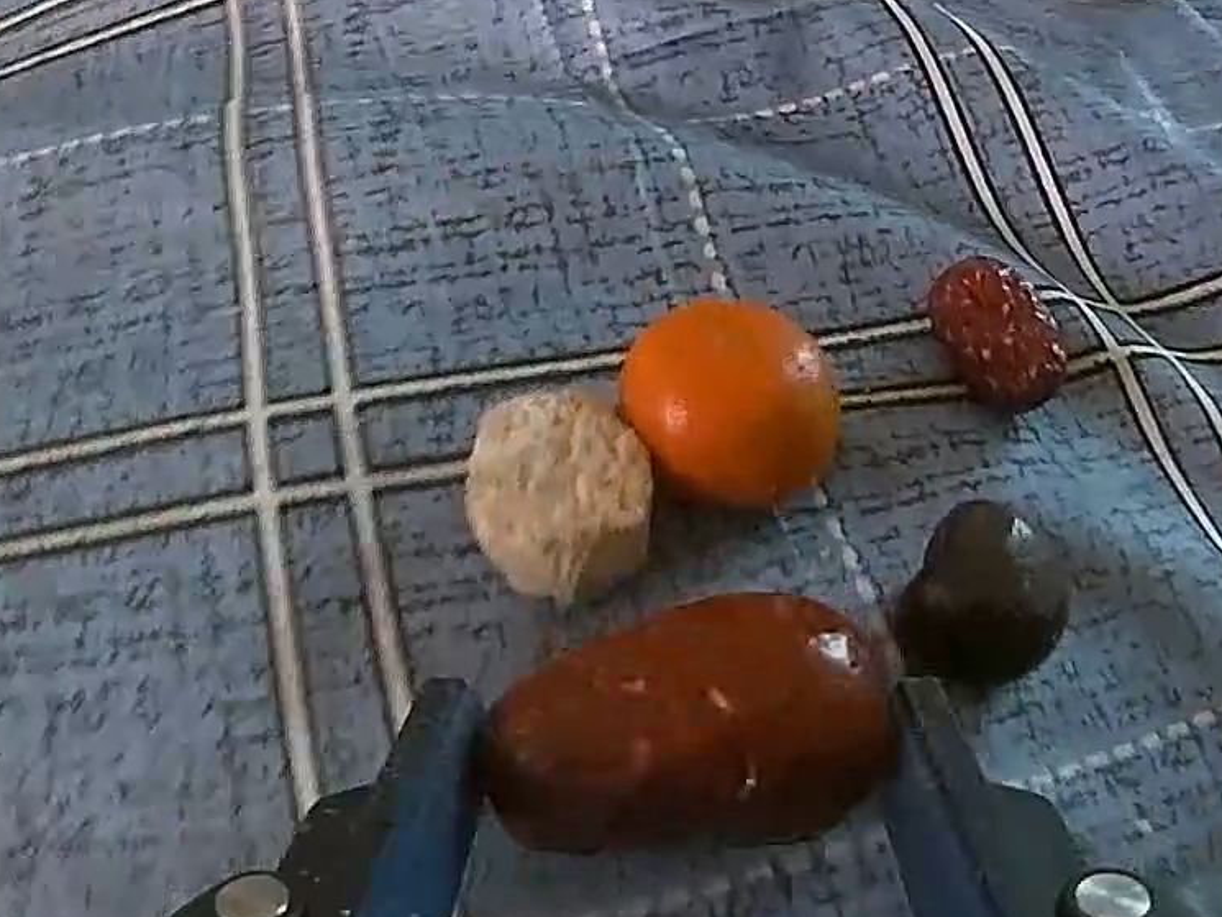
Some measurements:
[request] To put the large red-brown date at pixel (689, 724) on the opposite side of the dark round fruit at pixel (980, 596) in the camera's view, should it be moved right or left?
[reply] right
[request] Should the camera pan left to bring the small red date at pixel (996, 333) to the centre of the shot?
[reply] no
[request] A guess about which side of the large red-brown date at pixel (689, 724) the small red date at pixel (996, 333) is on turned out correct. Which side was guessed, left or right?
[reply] right
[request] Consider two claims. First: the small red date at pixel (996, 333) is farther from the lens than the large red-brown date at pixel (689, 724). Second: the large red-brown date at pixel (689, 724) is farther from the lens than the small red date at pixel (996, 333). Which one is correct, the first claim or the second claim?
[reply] the first claim
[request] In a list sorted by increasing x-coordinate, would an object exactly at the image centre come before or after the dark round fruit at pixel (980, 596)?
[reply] before
